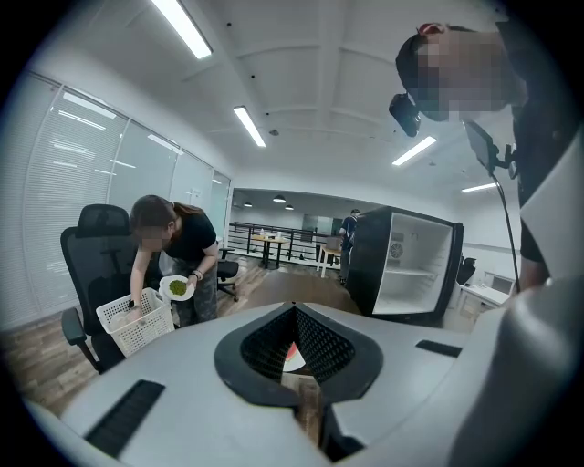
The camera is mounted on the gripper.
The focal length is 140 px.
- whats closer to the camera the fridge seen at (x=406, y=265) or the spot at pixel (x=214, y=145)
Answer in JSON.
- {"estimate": "fridge seen at (x=406, y=265)"}
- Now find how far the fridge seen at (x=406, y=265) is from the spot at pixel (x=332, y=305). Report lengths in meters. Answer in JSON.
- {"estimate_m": 0.49}
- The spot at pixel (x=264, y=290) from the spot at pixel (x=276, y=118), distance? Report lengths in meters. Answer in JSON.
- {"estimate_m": 3.78}
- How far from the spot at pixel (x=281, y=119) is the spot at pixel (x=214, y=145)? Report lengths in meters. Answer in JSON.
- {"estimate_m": 1.76}
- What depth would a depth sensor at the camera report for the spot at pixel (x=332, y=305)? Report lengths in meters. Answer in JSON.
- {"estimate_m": 0.65}
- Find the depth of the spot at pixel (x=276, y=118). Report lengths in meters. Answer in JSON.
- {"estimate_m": 2.74}
